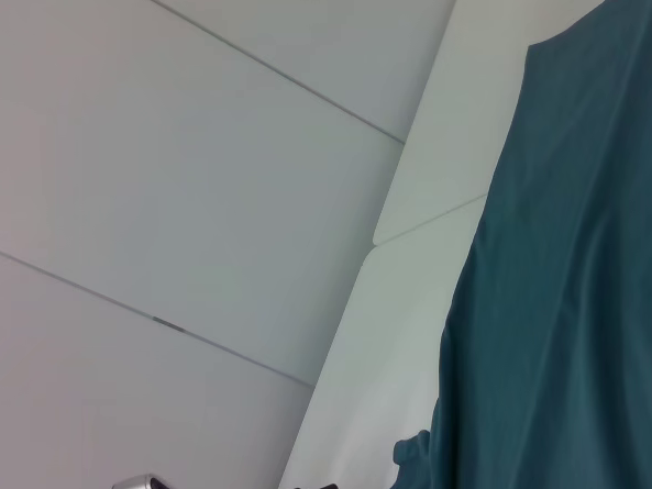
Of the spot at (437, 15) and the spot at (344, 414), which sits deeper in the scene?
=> It's the spot at (437, 15).
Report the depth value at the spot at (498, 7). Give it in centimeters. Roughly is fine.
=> It's roughly 88 cm from the lens.
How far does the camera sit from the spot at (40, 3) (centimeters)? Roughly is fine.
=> Its depth is about 88 cm.
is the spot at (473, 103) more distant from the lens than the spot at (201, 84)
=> no
